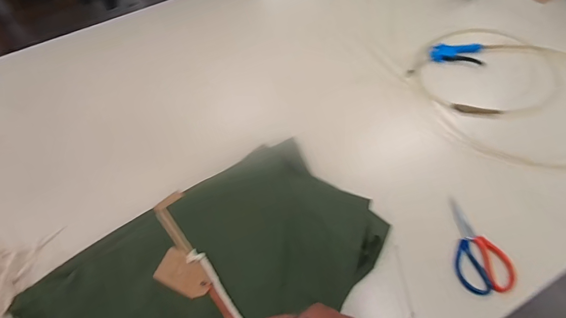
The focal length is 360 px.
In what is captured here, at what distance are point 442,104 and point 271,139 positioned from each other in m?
0.426

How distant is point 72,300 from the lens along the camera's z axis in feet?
1.930

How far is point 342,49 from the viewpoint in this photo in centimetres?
100.7

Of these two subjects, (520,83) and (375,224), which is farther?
(520,83)

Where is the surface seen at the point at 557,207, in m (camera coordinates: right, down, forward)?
(0.549, 0.098, 0.726)

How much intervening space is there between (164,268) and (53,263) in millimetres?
249

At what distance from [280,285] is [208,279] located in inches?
4.90

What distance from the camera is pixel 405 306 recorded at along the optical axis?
2.144 ft

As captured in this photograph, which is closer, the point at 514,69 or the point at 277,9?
the point at 514,69

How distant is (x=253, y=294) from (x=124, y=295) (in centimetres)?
21.6

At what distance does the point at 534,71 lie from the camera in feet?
3.126

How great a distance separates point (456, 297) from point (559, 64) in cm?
69.9

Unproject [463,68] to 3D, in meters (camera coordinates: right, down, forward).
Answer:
(0.487, -0.244, 0.979)

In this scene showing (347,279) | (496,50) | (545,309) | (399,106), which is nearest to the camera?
(347,279)

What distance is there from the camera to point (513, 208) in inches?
29.15

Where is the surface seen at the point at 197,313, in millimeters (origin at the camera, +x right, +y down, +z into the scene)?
(-141, 256, 603)

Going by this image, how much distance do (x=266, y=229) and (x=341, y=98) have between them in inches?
15.65

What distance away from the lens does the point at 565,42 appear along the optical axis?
1.103 m

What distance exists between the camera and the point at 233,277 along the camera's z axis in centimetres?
63.2

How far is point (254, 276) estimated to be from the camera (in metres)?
0.634

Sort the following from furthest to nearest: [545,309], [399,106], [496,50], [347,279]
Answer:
[545,309] → [496,50] → [399,106] → [347,279]

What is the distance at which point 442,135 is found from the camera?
82.5 cm

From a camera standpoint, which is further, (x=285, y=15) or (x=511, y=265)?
(x=285, y=15)
